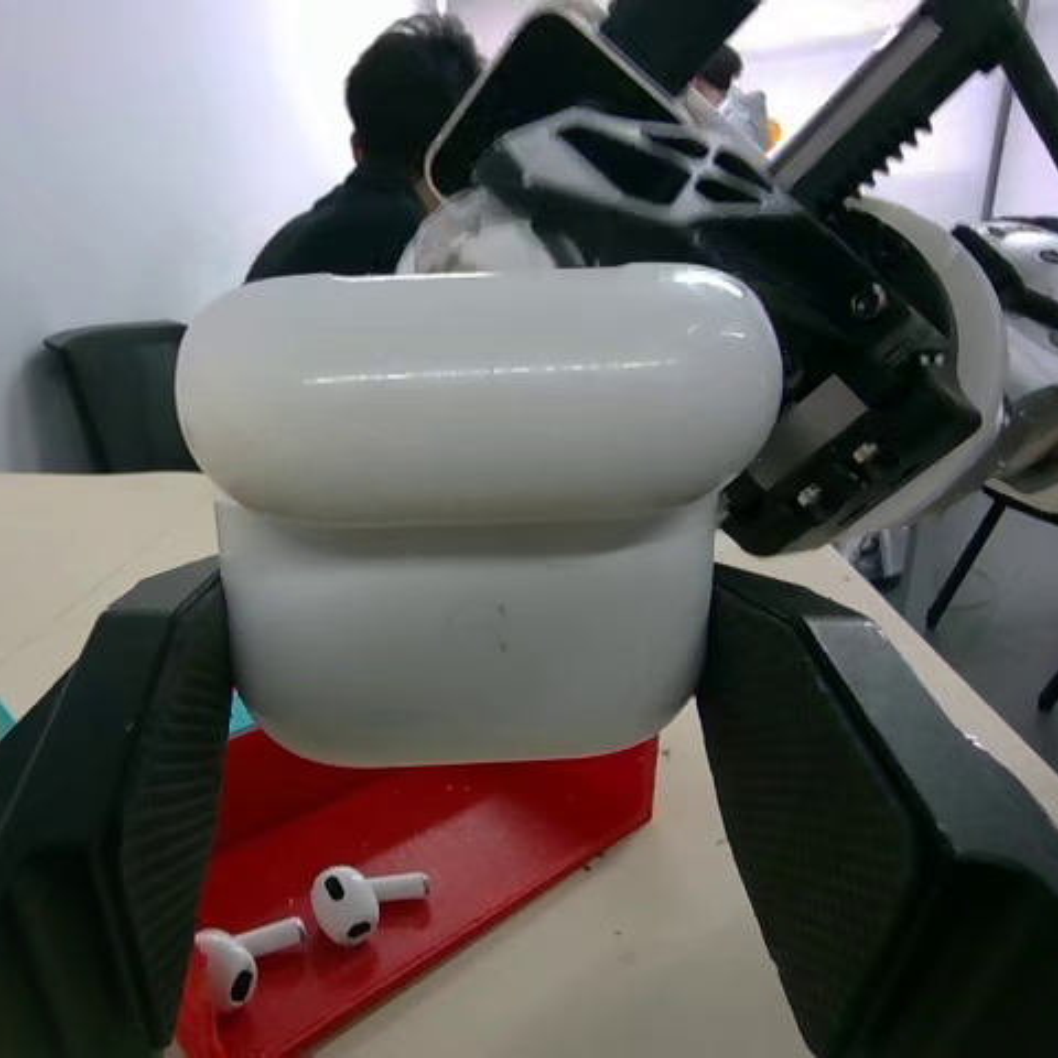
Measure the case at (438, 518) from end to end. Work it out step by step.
Real span ≈ 5.0 cm
Endpoints: (217, 526), (717, 509)
Span in pixels = √((717 - 217)² + (526 - 509)²) = 500 px
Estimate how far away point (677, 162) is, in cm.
11.4
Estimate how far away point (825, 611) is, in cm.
7.9
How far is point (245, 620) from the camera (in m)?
0.087
